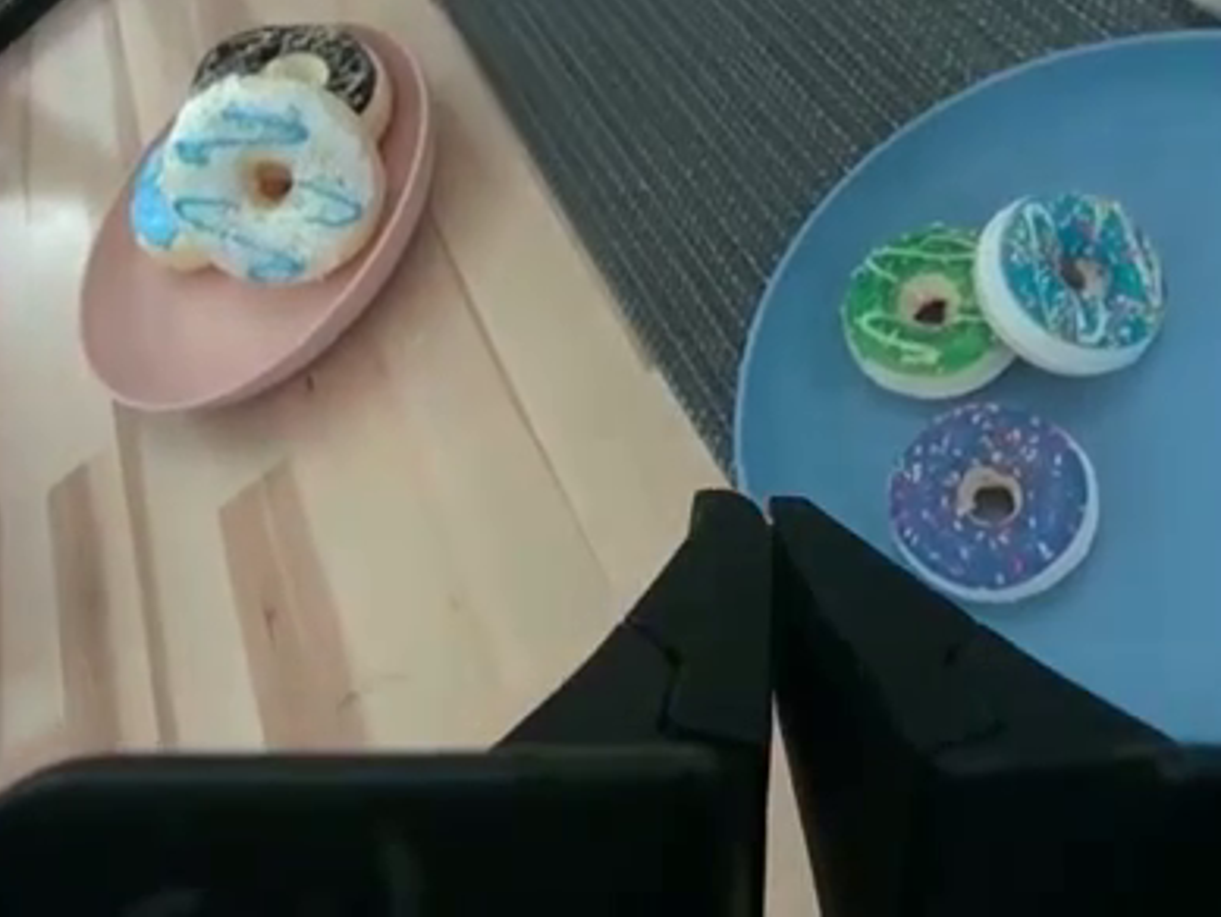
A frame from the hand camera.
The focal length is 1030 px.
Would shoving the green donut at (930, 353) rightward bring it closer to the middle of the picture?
no

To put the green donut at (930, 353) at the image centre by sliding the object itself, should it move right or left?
left

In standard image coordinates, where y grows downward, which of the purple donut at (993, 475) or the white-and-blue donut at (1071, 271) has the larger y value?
the purple donut

